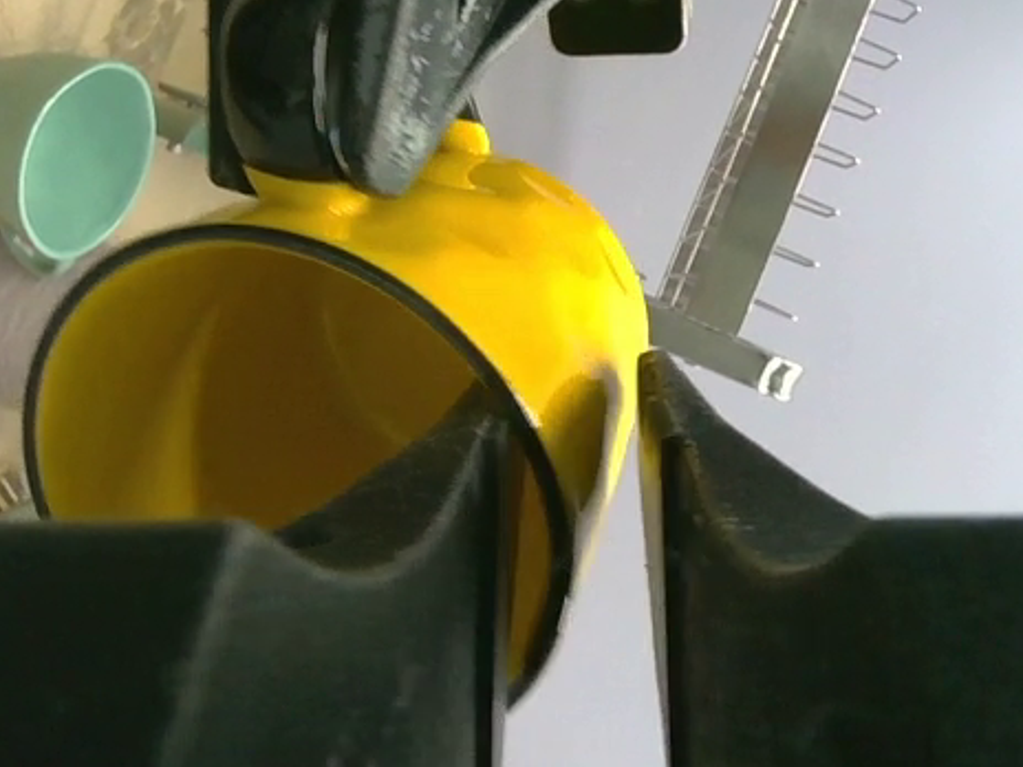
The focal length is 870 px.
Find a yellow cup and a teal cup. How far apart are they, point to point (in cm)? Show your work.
Yellow cup: pixel (256, 351), depth ≈ 15.6 cm
Teal cup: pixel (71, 120), depth ≈ 40.7 cm
Gap in the image plane ≈ 20.5 cm
Depth gap = 40.7 − 15.6 = 25.1 cm
Total distance = √(gap in the image plane² + depth gap²) = √(20.5² + 25.1²) = 32.4 cm
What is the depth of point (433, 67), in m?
0.13
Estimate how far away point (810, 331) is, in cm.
79.7
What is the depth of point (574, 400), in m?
0.12
